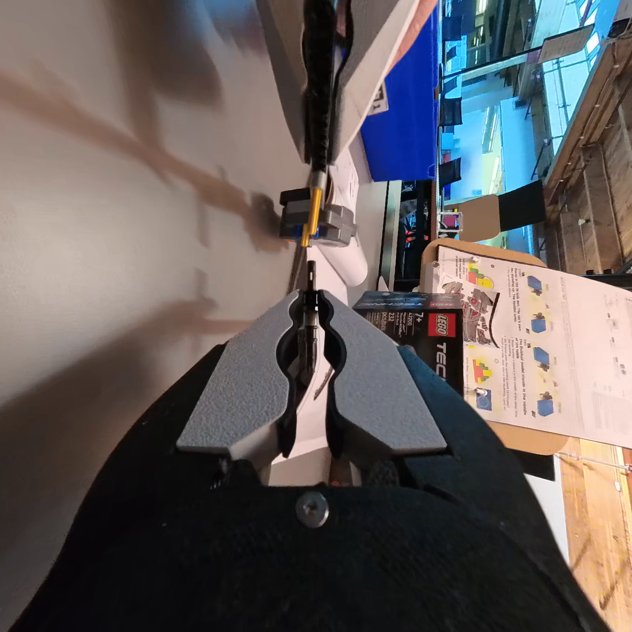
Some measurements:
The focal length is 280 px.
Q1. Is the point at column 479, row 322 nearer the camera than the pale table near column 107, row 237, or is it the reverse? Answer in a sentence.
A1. The pale table near column 107, row 237 is nearer the lens.

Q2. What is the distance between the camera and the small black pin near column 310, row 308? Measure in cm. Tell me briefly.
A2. Close to 13.7 centimeters.

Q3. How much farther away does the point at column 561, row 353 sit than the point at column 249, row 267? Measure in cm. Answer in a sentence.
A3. The gap is 26.9 centimeters.

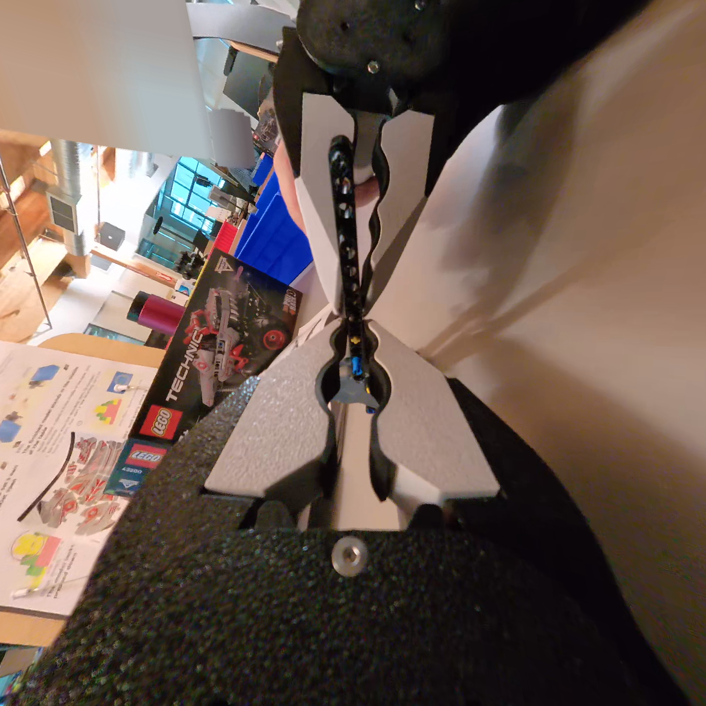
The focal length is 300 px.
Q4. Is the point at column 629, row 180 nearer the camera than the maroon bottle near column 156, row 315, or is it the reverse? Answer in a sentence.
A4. The point at column 629, row 180 is nearer the lens.

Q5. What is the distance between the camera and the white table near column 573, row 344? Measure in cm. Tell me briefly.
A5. Close to 13.1 centimeters.

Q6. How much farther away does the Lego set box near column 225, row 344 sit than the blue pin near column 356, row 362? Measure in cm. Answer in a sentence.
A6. The gap is 23.0 centimeters.

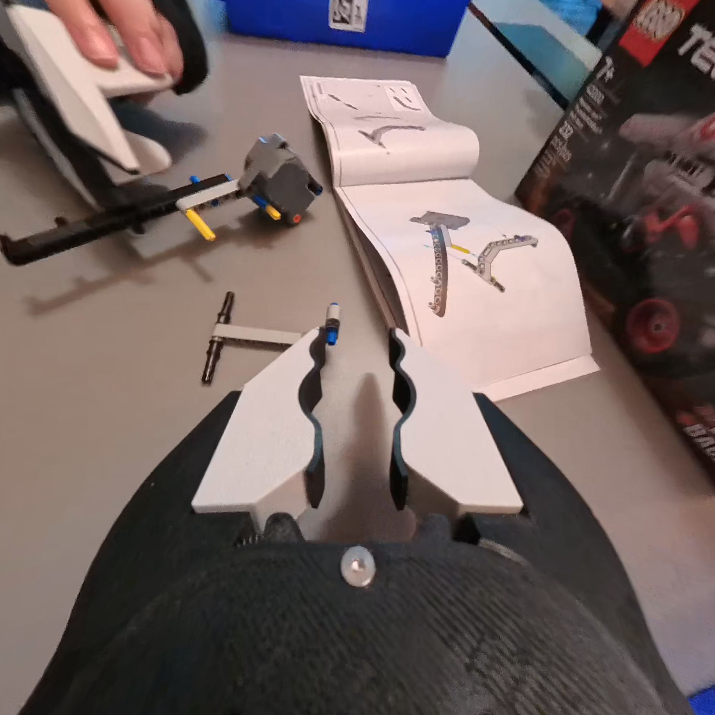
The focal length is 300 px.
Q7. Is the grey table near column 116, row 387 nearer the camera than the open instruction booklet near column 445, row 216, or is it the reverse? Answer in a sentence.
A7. The grey table is nearer the lens.

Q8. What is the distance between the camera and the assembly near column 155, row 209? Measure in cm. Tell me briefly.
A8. Close to 17.2 centimeters.

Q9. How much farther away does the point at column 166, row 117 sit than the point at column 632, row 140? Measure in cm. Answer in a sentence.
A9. The gap is 7.8 centimeters.

